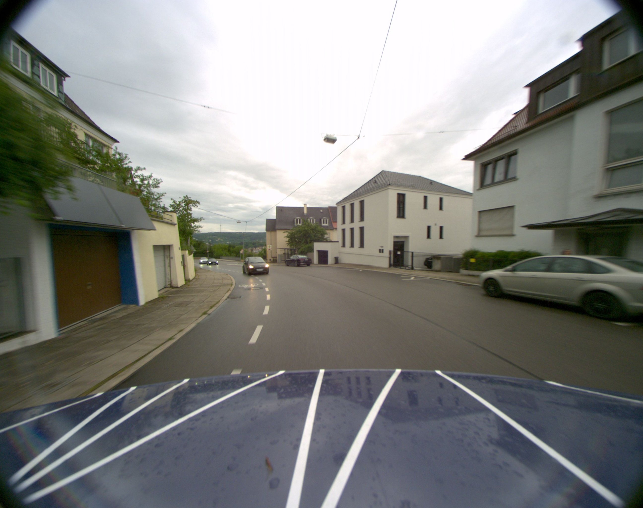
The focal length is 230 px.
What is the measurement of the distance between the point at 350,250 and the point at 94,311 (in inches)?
925

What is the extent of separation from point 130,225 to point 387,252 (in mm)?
18669

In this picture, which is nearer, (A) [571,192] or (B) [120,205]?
(B) [120,205]

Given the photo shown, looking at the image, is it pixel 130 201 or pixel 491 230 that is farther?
pixel 491 230

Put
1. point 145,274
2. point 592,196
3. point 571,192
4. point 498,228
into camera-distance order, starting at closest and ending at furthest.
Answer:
1. point 145,274
2. point 592,196
3. point 571,192
4. point 498,228

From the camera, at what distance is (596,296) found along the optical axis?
5268 millimetres

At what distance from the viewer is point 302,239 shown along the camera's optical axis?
1567 inches

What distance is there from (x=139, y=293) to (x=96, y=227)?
123 inches

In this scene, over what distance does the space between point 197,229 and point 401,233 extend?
1733cm

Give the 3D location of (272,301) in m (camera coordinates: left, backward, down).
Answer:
(1.81, -8.17, 1.63)

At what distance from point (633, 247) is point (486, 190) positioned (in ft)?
24.5

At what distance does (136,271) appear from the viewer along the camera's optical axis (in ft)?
23.7

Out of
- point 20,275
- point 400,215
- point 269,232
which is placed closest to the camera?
point 20,275

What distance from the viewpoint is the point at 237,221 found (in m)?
35.0

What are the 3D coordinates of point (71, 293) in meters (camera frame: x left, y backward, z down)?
(5.83, -5.24, 0.85)

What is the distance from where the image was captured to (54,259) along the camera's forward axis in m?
4.85

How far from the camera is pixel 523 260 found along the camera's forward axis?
11218mm

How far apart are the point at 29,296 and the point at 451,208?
27.8 m

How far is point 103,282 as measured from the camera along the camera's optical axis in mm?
6293

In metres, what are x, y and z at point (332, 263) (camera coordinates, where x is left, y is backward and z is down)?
(-1.33, -29.92, 0.94)

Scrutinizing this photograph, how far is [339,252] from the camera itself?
1180 inches

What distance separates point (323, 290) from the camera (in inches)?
384
